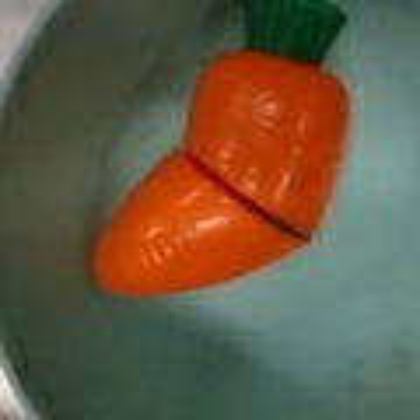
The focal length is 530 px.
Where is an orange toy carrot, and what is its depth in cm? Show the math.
Location: (253, 176)
Edges: (171, 292), (342, 19)
Apparent size = √((342 - 171)² + (292 - 19)²) = 322 px
Actual size ≈ 6.6 cm
Distance = focal length · actual size / apparent size = 530 · 6.6 / 322 = 10.9 cm
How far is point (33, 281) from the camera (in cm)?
11.2
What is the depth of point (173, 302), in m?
0.142
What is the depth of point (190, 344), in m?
0.142
